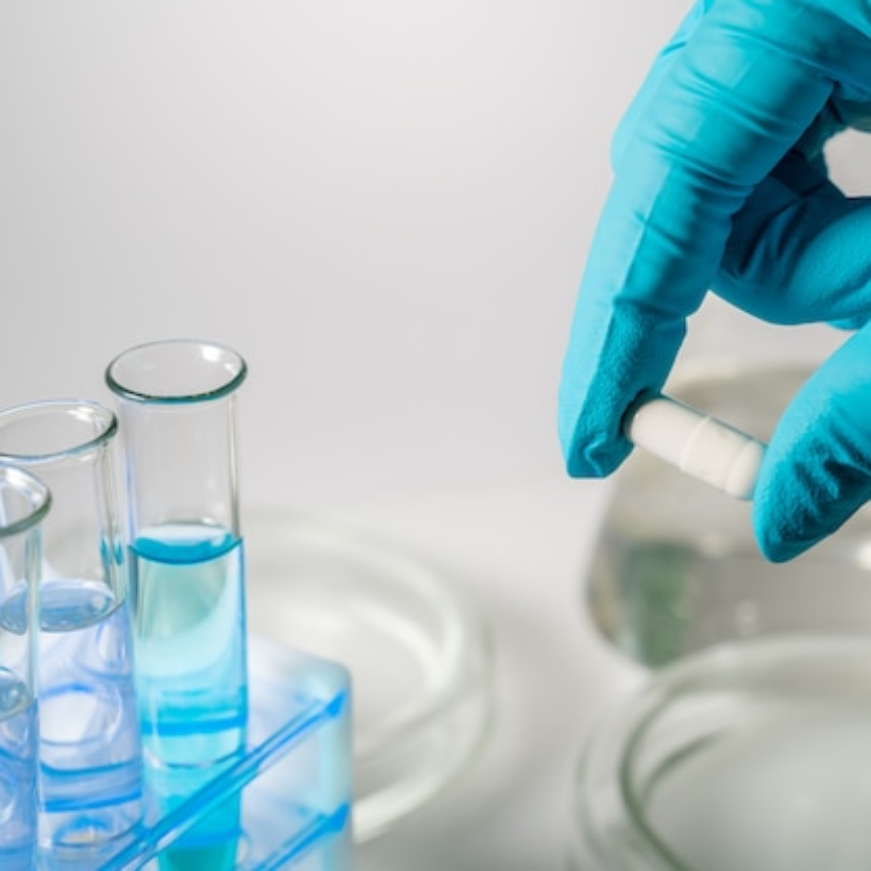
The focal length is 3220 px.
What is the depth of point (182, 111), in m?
0.602
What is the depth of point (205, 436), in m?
0.371
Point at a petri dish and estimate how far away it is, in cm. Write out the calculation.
Pixel: (380, 653)
Endpoints: (280, 511), (455, 778)
Size in pixels = √((455 − 280)² + (778 − 511)²) = 319 px
Real size ≈ 5.0 cm
Distance from the camera = focal length × real size ÷ size in pixels = 3220 × 5.0 ÷ 319 = 50.5 cm
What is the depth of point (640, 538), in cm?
50.4
